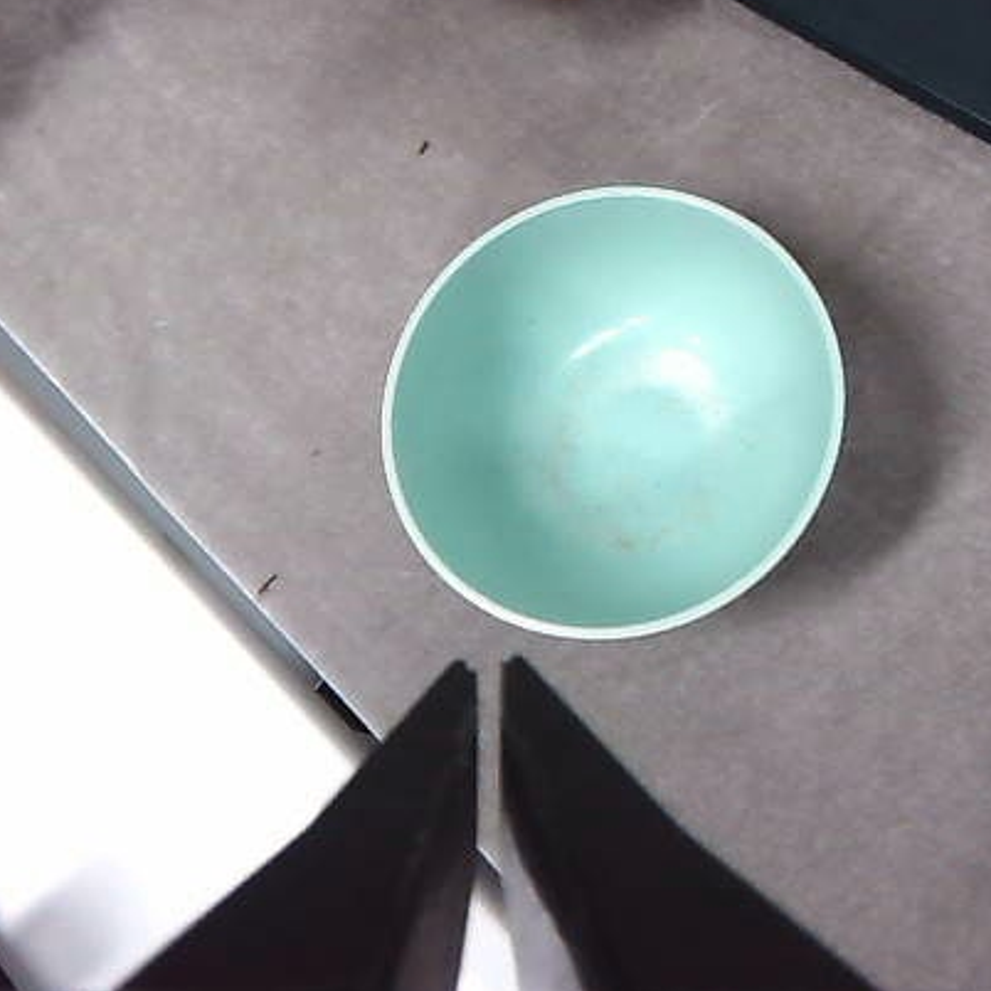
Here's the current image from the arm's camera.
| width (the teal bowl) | 4.6 inches |
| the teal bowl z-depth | 13.3 inches |
